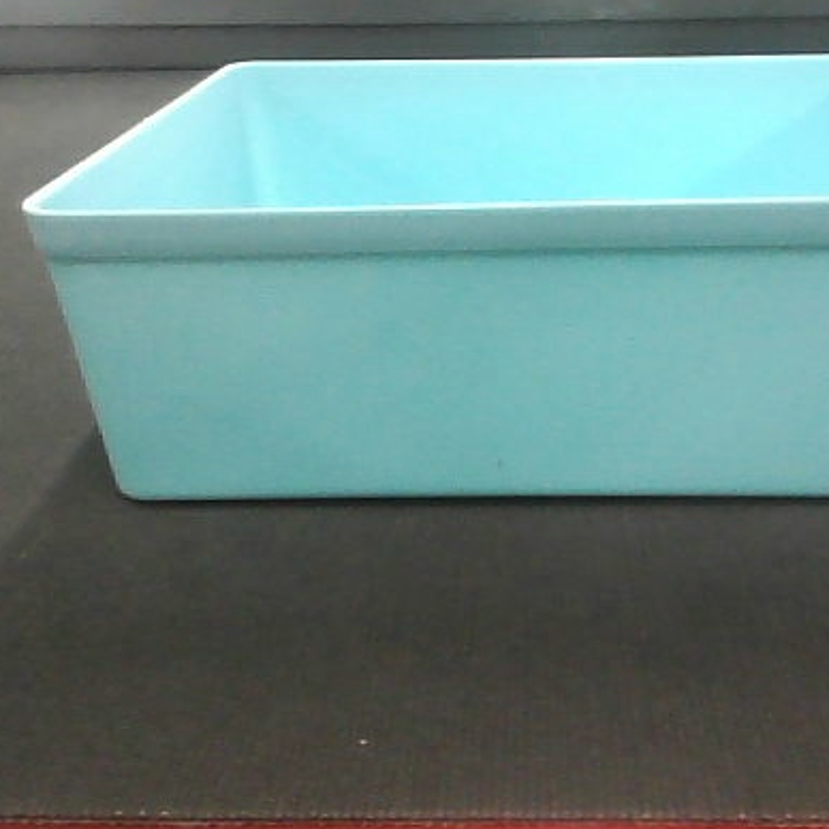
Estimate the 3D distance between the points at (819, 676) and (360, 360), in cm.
15.4
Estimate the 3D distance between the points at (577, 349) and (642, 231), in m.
0.041
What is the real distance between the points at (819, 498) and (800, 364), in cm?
4.8
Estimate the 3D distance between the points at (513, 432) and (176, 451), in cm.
10.5
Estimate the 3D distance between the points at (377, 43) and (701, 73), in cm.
61.1
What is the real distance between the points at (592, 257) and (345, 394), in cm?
8.6
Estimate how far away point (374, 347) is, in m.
0.313
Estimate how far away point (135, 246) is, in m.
0.295
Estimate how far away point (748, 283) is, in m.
0.299
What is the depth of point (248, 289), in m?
0.302
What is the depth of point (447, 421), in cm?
32.3
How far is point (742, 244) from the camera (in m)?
0.292
